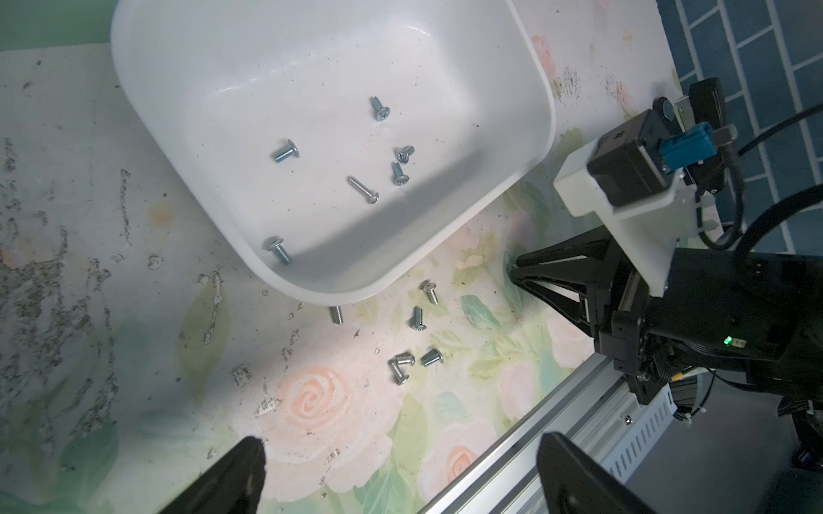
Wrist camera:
[request] Where in the image do you see the storage box, and how far from the camera (in cm)? It may not be in the frame, in which case answer unknown.
[reply] <151, 124>, 12 cm
